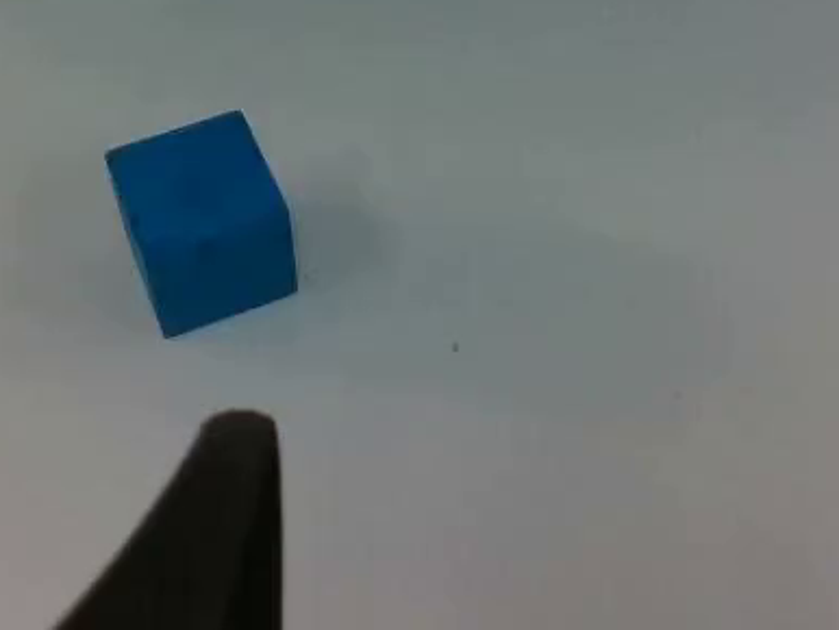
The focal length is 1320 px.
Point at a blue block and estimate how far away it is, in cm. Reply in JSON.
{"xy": [203, 222], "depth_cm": 42.2}
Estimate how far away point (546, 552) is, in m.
0.403
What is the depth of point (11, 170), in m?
0.507
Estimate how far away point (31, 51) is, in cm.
54.7
